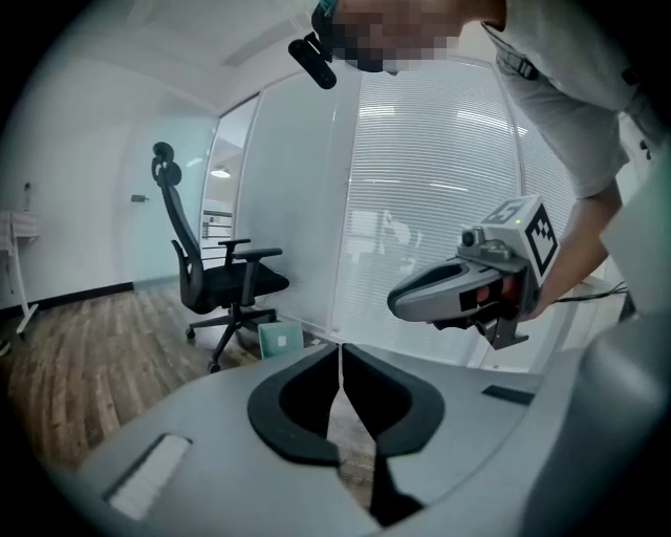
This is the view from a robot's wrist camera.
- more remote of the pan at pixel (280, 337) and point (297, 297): Point (297, 297).
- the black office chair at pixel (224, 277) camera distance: 81 cm.
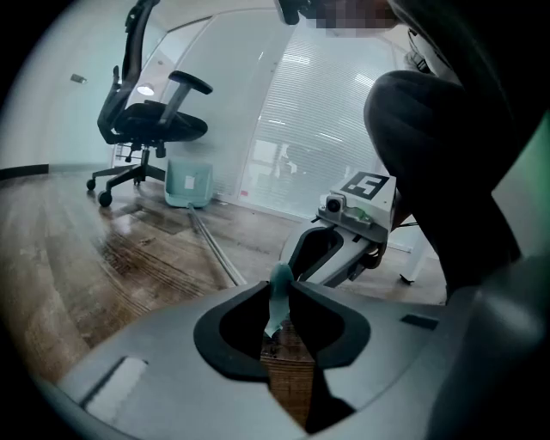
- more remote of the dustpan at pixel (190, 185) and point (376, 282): The dustpan at pixel (190, 185).
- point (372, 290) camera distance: 30 cm.
